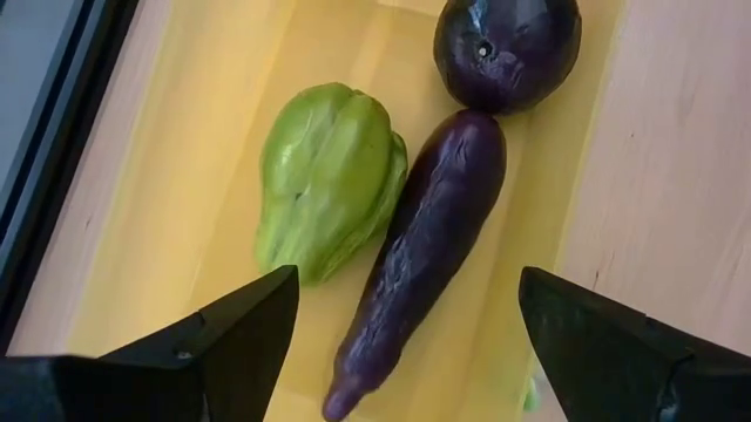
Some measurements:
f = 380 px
(1) If the ribbed green pepper seen at (330, 176) were turned to face away from the round dark purple eggplant seen at (507, 50), which way would it face in the image, right or left?
[A] right
[B] left
Solution: [B]
(2) After mirroring the image left-to-right, would the round dark purple eggplant seen at (507, 50) sit to the right or left of the ribbed green pepper seen at (330, 176)?
[A] left
[B] right
Solution: [A]
